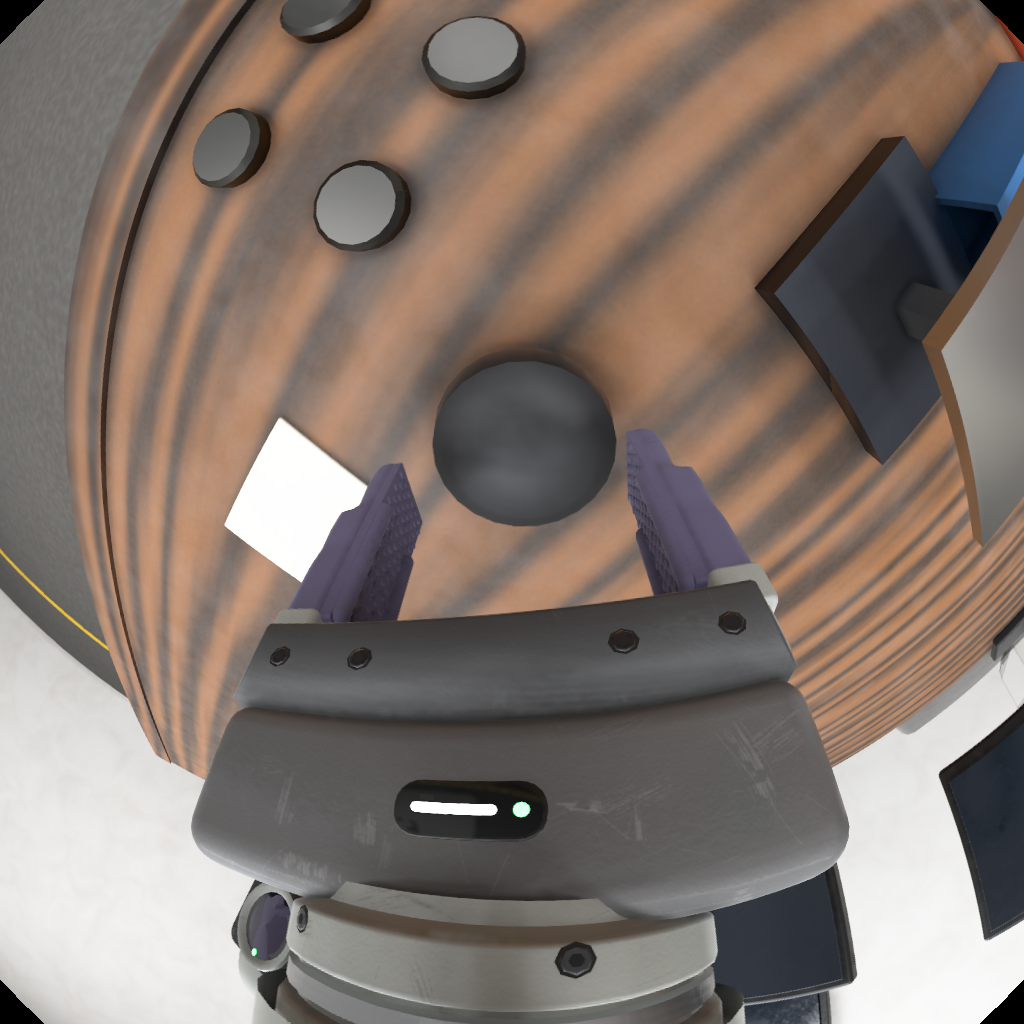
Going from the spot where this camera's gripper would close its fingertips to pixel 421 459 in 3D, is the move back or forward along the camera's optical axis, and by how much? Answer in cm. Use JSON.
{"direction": "forward", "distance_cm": 5.1}

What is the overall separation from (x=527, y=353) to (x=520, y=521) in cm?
7.2

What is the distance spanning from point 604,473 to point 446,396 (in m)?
0.072

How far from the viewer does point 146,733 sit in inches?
23.08

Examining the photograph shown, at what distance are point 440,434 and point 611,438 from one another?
6.8 centimetres

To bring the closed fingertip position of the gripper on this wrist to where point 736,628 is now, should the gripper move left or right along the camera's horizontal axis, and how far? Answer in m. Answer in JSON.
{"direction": "right", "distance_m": 0.032}

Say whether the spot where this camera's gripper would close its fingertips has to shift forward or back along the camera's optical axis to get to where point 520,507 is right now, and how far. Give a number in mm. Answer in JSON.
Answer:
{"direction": "forward", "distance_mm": 23}

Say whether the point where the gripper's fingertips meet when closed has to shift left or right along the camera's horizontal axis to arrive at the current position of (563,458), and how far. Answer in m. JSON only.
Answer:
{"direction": "right", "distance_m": 0.018}

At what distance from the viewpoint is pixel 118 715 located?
255.7 cm

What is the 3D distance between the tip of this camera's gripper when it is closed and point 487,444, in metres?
0.019

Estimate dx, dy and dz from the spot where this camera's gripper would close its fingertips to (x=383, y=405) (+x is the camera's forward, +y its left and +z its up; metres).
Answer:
(0.034, 0.063, 0.038)

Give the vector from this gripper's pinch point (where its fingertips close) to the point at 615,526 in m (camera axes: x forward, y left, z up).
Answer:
(0.072, -0.055, -0.020)

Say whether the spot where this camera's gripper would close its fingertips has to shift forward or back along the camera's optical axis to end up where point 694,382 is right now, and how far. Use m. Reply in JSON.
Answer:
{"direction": "forward", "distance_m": 0.023}

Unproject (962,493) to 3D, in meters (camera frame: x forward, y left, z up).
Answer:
(0.199, -0.371, 0.015)

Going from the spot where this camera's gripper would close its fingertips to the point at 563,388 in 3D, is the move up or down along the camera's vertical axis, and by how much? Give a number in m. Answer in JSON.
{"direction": "up", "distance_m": 0.033}

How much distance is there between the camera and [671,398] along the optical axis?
0.181 m

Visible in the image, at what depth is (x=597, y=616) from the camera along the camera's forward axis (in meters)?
0.064

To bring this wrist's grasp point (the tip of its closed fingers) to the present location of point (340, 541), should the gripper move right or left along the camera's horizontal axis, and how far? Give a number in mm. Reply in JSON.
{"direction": "left", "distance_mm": 51}

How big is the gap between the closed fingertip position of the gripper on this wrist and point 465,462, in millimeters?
24

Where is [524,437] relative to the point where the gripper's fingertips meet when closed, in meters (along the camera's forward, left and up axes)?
(0.005, -0.003, 0.016)
